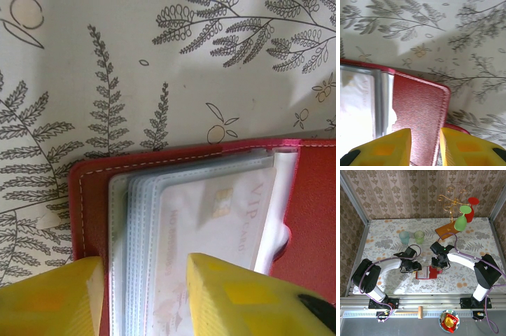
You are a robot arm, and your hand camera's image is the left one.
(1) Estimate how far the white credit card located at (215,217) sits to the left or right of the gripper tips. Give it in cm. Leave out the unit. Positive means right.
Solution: 2.6
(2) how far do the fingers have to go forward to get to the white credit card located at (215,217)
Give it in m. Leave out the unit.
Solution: 0.013
